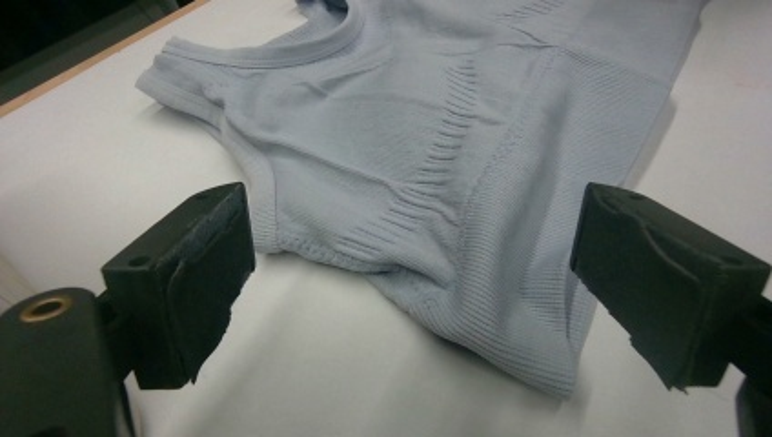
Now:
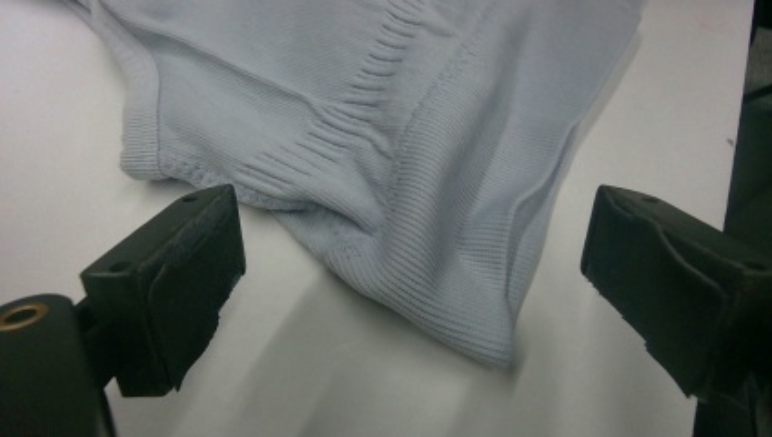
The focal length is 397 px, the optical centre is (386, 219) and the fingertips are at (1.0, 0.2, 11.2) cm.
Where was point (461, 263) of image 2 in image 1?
[525, 309]
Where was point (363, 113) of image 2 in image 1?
[432, 191]
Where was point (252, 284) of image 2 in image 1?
[351, 334]
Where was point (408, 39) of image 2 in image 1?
[465, 129]
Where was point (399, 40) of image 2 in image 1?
[458, 131]
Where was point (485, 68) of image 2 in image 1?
[530, 146]
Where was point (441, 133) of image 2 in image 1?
[497, 203]
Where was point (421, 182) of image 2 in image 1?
[484, 243]
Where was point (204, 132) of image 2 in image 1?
[311, 214]
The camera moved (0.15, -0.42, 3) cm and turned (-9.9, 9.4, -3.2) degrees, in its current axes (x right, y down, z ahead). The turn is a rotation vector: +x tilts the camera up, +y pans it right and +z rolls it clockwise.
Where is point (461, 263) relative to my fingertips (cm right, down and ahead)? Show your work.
Match in image 1: (525, 309)
Lens distortion: small
With the camera's turn undone = (525, 309) rotated by (9.9, -9.4, 3.2) degrees = (450, 242)
Parallax in y = 242 - 263 = -21 px
Pixels from centre = 242 - 219 = 23 px
Depth = (focal length * move down - pixels from centre * move ahead) / parallax = (397 * (-0.42) - 23 * 3) / (-21) = (-166.74 - 69) / (-21) = -235.74 / (-21) = 11.2 cm
Right of the camera = (x - centre x) * depth / focal length = (461 - 386) * 11.2 / 397 = 2.1 cm
Down from the camera = (y - centre y) * depth / focal length = (263 - 219) * 11.2 / 397 = 1.2 cm
From the fingertips = (right, down, depth) - fingertips = (2.1, 1.2, 11.2) - (1.0, 0.2, 11.2) = (1.1, 1.0, 0.0) cm
If I closed now, would that point be between the fingertips? maybe
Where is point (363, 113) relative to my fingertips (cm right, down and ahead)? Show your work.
Match in image 1: (432, 191)
Lens distortion: small
With the camera's turn undone = (432, 191) rotated by (9.9, -9.4, 3.2) degrees = (370, 122)
Parallax in y = 122 - 113 = 9 px, too small to triangulate
Depth ~ 14.4 cm
Right of the camera = (x - centre x) * depth / focal length = (363 - 386) * 14.4 / 397 = -0.8 cm
Down from the camera = (y - centre y) * depth / focal length = (113 - 219) * 14.4 / 397 = -3.8 cm
From the fingertips = (right, down, depth) - fingertips = (-0.8, -3.8, 14.4) - (1.0, 0.2, 11.2) = (-1.8, -4.0, 3.2) cm
If I closed now, would that point be between the fingertips? no
